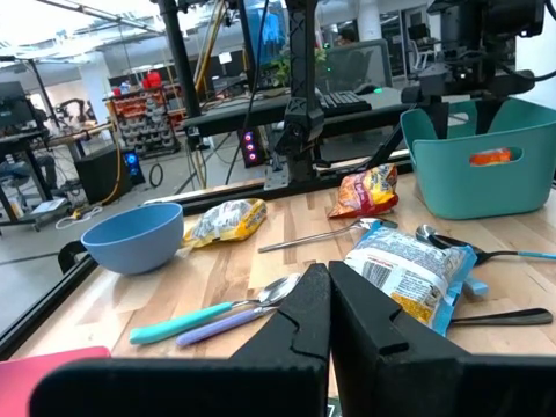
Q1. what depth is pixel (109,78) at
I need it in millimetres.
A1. 4697 millimetres from the camera.

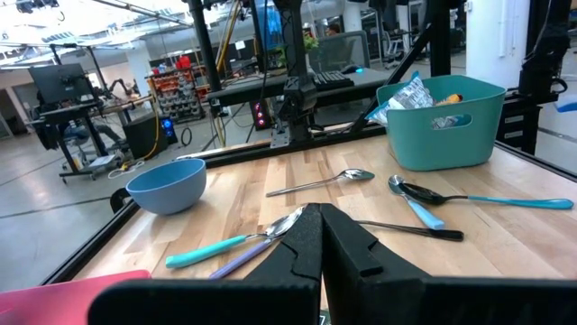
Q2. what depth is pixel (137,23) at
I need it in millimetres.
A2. 4314 millimetres from the camera.

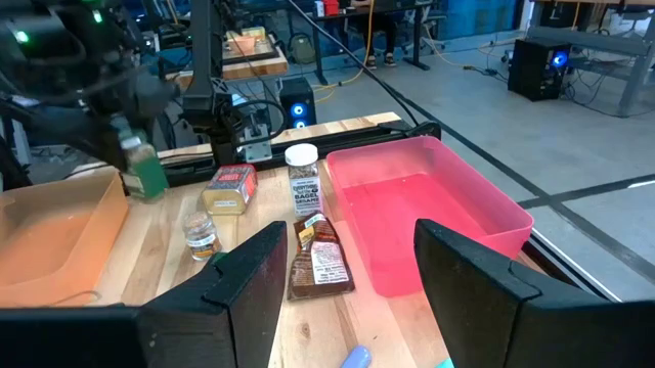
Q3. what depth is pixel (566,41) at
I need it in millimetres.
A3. 3428 millimetres from the camera.

